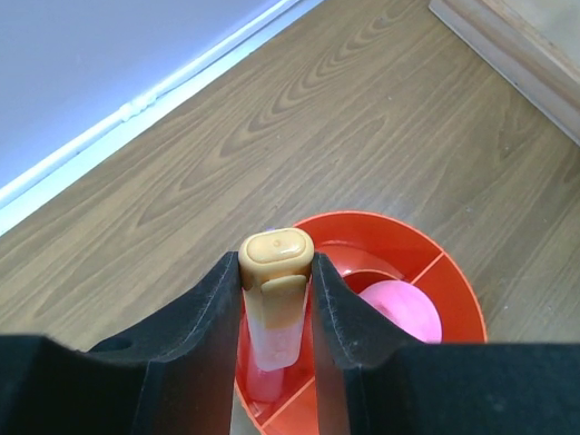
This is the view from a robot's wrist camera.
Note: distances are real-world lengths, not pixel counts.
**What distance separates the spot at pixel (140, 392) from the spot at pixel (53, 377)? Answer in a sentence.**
The 3D distance between the spot at pixel (140, 392) and the spot at pixel (53, 377) comes to 1.4cm.

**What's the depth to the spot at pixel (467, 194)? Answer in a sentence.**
In camera coordinates, the spot at pixel (467, 194) has a depth of 39.0cm.

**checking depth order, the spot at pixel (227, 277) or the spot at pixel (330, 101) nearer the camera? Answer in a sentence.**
Comparing how far the spot at pixel (227, 277) and the spot at pixel (330, 101) are from the camera, the nearer is the spot at pixel (227, 277).

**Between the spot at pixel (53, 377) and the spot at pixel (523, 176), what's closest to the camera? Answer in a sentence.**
In the comparison between the spot at pixel (53, 377) and the spot at pixel (523, 176), the closer to the camera is the spot at pixel (53, 377).

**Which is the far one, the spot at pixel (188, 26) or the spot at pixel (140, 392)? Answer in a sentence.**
Ranking the spot at pixel (188, 26) and the spot at pixel (140, 392) by depth, the farther comes out as the spot at pixel (188, 26).

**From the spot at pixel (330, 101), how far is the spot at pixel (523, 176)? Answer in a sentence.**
Going straight from the spot at pixel (330, 101) to the spot at pixel (523, 176) covers 19.4cm.

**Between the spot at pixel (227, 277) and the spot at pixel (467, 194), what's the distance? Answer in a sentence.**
The actual distance between the spot at pixel (227, 277) and the spot at pixel (467, 194) is close to 32.6cm.

